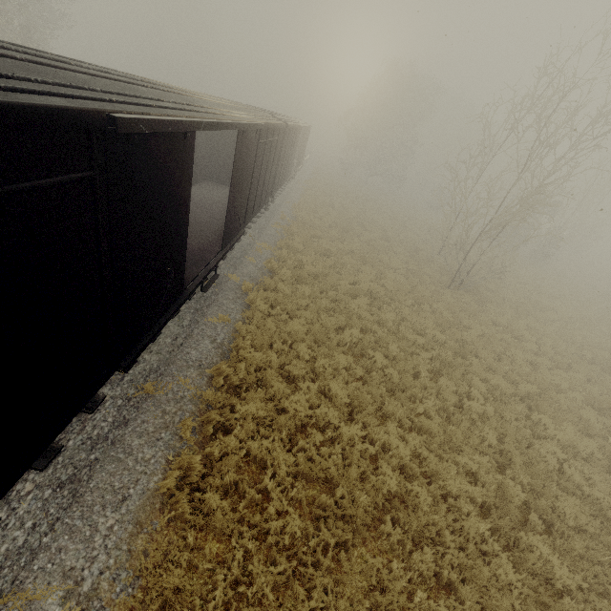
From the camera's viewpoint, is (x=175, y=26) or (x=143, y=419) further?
(x=175, y=26)

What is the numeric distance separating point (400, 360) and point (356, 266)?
7239 mm

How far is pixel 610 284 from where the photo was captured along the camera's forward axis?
3045cm

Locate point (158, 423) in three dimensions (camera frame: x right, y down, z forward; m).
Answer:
(-2.76, 2.21, 5.72)

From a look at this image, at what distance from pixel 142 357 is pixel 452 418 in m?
8.12

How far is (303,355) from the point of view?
8648 mm

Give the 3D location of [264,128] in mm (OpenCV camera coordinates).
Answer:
(-1399, -6105, 10531)

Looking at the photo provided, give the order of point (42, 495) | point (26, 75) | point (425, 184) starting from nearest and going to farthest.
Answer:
1. point (26, 75)
2. point (42, 495)
3. point (425, 184)

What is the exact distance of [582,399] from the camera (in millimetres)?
10930

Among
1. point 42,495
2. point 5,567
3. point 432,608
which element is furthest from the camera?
point 432,608

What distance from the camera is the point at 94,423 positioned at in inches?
207

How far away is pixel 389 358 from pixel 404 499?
4394 mm

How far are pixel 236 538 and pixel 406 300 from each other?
11843 millimetres

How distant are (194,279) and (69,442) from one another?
4084 mm

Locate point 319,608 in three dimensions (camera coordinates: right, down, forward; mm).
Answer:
(199, 4352, 4387)

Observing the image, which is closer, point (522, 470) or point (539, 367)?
point (522, 470)

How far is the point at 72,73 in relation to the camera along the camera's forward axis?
3645 mm

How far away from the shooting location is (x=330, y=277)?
43.0 feet

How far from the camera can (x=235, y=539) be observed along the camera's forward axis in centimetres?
480

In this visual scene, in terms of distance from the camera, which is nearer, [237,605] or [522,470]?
[237,605]

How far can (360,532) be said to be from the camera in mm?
5168
